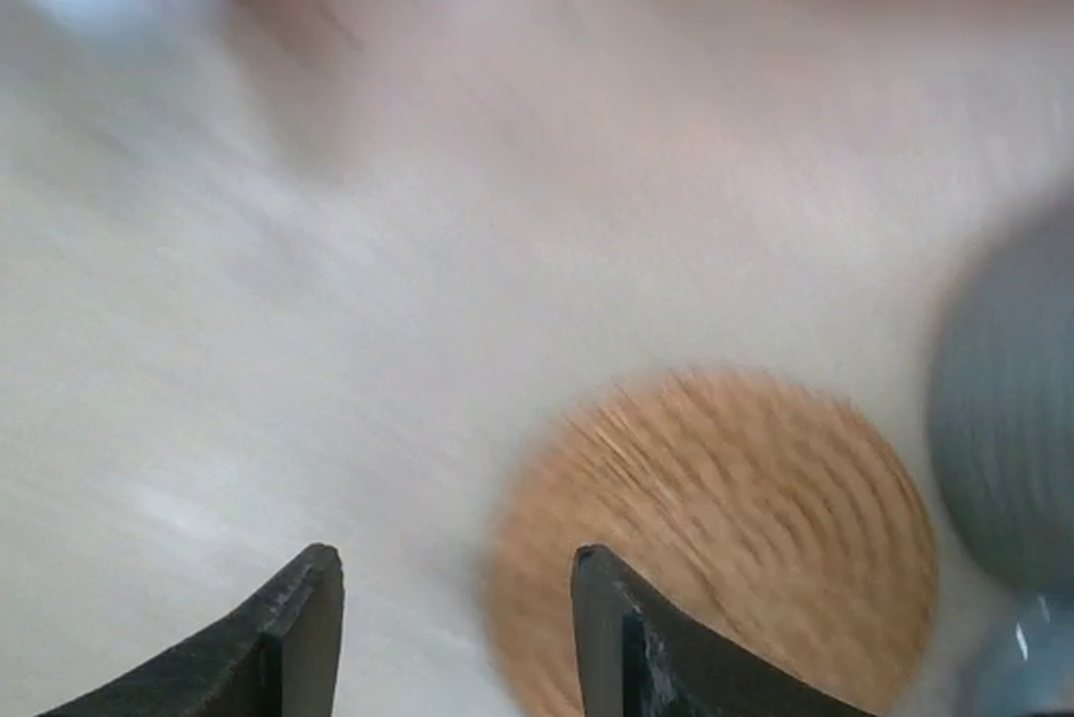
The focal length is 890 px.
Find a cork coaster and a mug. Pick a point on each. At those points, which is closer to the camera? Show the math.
Cork coaster: at (719, 470), depth ≈ 19.8 cm
Mug: at (1060, 326), depth ≈ 16.8 cm
Comparison: 16.8 < 19.8
Closer to the camera: mug
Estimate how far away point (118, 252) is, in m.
0.204
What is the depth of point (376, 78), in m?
0.194
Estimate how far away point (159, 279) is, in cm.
20.4
